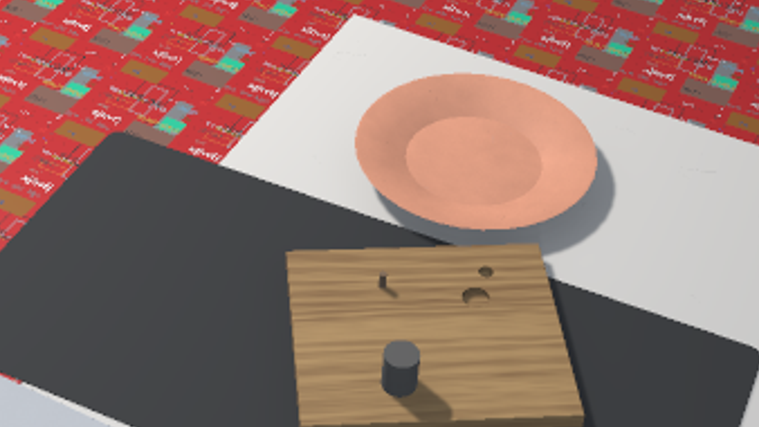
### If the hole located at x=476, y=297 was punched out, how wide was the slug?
0.020 m

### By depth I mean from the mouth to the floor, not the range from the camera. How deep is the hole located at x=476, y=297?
0.005 m

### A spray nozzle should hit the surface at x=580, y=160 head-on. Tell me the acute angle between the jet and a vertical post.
17°

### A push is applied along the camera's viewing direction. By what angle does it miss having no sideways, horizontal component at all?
47°

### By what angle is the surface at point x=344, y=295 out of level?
0°

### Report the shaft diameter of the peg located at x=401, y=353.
0.024 m

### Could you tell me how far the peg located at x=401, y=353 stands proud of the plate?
0.029 m

